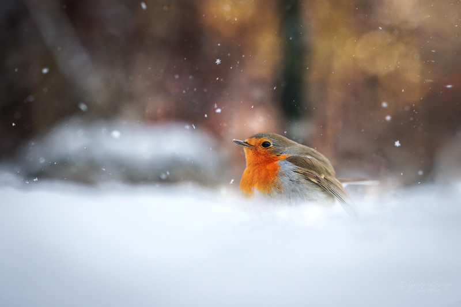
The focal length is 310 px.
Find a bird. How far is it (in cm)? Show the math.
Location: (291, 173)
Endpoints: (232, 140), (354, 205)
Apparent span = √((354 − 232)² + (205 − 140)²) = 138 px
True span ≈ 12.0 cm
Distance = focal length × true span ÷ apparent span = 310 × 12.0 ÷ 138 = 27.0 cm
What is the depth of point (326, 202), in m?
0.26
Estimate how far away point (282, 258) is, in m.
0.26
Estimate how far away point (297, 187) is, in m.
0.26
